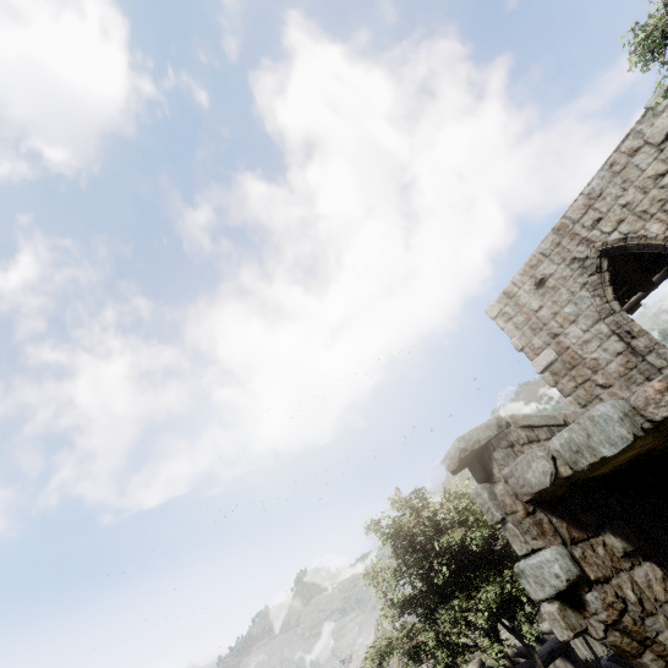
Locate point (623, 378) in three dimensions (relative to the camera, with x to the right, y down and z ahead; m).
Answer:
(6.37, 1.03, 8.78)

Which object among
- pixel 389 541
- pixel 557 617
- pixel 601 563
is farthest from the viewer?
pixel 389 541

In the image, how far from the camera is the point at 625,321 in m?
8.89

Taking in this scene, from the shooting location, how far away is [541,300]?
34.3ft

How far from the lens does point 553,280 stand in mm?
10210

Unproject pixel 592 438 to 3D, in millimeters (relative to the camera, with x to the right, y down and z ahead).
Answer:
(2727, 1124, 4154)

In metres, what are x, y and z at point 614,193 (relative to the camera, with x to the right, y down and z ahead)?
(6.26, -3.08, 9.14)

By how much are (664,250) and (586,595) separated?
755 centimetres

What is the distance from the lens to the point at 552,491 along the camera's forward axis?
4.41m

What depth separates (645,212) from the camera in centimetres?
862

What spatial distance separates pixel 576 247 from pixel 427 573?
31.8 ft

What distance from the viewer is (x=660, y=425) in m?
4.00

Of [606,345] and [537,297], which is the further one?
[537,297]

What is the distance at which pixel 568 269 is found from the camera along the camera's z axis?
32.5 ft

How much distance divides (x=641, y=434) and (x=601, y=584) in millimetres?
1662

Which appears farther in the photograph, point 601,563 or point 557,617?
point 601,563

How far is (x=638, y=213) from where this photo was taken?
8.74 metres

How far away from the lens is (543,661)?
1597 cm

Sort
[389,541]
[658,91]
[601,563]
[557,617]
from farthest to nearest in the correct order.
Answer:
[389,541] → [658,91] → [601,563] → [557,617]

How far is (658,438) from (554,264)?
23.5 feet

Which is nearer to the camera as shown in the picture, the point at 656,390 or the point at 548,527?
the point at 656,390

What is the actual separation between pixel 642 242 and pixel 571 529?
692cm

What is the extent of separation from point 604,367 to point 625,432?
6172 millimetres
